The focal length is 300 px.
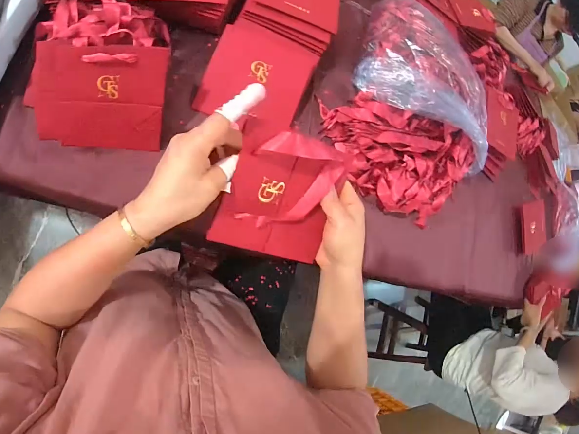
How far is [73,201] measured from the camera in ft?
1.08

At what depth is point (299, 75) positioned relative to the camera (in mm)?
403

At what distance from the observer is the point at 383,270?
0.49 meters

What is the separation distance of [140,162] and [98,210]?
9.4 centimetres

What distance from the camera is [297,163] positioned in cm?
32.0

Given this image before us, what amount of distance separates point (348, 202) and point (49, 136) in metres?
0.39

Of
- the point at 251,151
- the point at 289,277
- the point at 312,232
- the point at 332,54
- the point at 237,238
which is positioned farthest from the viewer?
the point at 289,277

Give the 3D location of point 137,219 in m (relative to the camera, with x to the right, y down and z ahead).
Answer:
(-0.132, 0.003, 0.237)

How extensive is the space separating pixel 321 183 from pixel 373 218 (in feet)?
0.65

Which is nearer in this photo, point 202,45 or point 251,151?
point 251,151

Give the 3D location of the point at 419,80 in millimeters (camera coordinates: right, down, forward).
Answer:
(223, -215, 419)

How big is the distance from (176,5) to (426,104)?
421mm

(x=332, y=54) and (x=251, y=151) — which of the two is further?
(x=332, y=54)

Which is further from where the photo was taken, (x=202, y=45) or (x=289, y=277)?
(x=289, y=277)

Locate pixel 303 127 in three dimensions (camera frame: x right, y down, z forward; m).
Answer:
(0.025, -0.134, 0.439)

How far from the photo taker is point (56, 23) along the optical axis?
22.0cm

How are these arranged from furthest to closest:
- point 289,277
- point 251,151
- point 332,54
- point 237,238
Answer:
point 289,277 → point 332,54 → point 237,238 → point 251,151

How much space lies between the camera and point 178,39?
0.35 meters

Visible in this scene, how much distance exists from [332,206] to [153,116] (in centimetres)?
23.2

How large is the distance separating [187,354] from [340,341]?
0.620ft

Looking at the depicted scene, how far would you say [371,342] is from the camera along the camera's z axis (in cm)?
142.0

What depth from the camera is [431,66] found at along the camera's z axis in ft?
1.40

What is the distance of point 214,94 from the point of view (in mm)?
372
